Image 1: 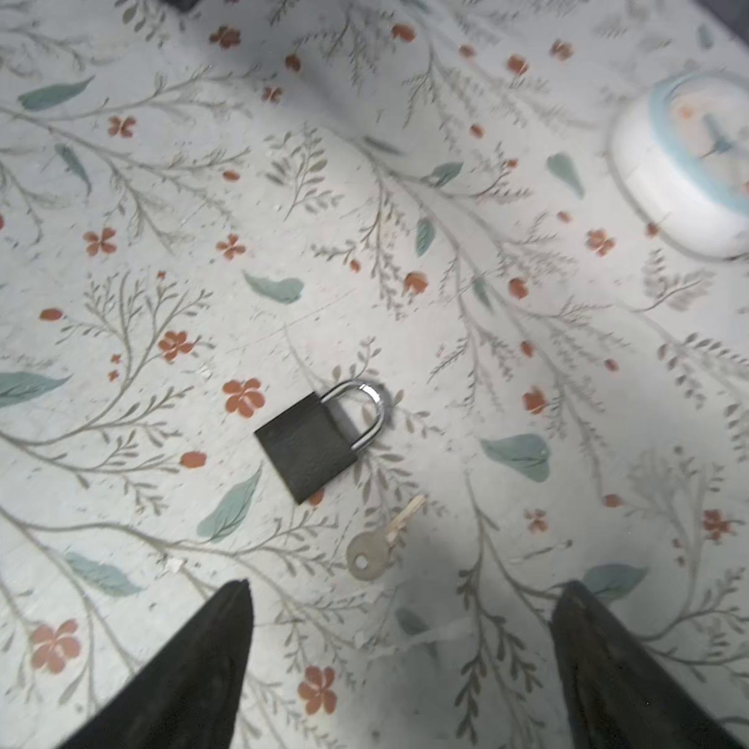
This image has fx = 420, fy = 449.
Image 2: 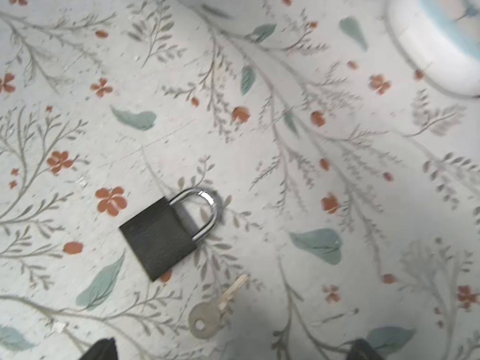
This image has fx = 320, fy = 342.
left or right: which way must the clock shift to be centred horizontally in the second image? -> Left.
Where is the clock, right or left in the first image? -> Right.
